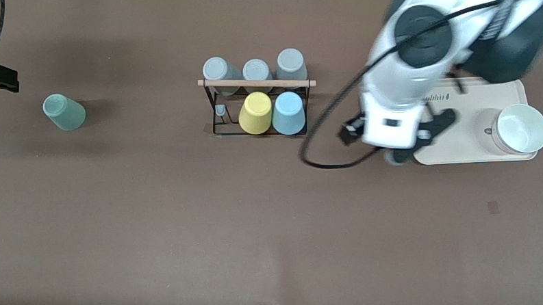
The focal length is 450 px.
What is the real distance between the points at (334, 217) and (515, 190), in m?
0.438
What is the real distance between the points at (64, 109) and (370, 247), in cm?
77.8
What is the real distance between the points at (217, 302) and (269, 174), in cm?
30.8
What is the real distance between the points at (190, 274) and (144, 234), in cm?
14.0
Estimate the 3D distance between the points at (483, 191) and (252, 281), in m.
0.582
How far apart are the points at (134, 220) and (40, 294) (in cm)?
25.0
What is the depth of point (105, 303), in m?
0.980
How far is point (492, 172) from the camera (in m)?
1.075
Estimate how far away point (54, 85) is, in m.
1.149
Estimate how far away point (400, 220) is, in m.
1.037
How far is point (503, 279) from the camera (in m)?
0.996
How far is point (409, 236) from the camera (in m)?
1.027
